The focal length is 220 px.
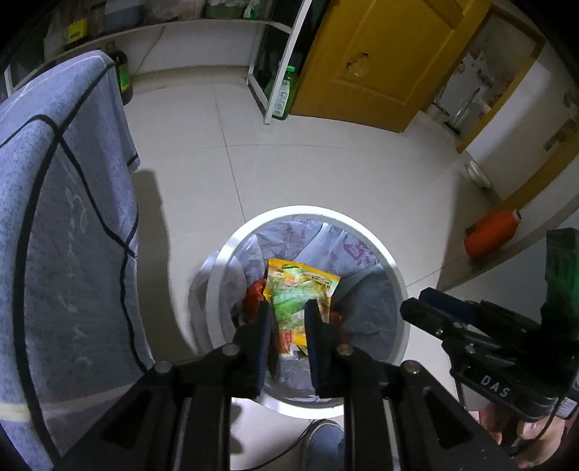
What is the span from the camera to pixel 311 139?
0.800 m

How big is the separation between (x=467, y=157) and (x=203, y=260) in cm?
241.4

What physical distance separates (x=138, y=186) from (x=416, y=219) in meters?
0.970

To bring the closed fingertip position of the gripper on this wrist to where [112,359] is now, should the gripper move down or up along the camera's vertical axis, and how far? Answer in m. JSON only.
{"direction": "down", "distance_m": 0.045}

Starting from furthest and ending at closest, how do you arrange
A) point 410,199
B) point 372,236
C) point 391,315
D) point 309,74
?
point 410,199
point 309,74
point 372,236
point 391,315

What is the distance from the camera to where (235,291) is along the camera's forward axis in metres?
0.256

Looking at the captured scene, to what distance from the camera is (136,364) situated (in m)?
0.150

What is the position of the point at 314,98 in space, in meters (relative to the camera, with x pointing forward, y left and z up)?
(0.784, -0.117, 0.635)

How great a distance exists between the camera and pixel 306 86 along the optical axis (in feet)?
2.356

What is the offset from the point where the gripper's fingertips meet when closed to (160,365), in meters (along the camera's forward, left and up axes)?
(-0.068, 0.045, -0.007)

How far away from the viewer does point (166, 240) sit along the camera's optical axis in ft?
1.537

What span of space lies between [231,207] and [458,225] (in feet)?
3.522

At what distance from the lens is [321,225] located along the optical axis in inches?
11.29

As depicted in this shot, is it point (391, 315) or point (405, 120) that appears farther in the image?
point (405, 120)

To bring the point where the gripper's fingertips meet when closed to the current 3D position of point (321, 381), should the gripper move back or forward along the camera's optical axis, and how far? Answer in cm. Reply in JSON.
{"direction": "back", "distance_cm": 6.6}

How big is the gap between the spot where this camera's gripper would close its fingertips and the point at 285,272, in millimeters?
182

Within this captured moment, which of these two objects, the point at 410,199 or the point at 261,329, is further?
the point at 410,199

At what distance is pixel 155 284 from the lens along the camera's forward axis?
1.373 feet

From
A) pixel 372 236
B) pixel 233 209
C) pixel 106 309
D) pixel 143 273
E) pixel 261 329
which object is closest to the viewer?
pixel 261 329

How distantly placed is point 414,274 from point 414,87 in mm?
983

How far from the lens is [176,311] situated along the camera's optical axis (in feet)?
1.346

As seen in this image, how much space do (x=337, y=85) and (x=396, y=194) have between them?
52.7cm

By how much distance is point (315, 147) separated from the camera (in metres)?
0.779

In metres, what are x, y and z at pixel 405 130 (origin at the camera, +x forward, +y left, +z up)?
(1.224, -0.820, 0.817)

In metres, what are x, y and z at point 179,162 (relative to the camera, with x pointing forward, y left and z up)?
(0.580, 0.323, 0.260)

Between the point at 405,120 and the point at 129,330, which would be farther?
the point at 405,120

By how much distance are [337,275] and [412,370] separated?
270 mm
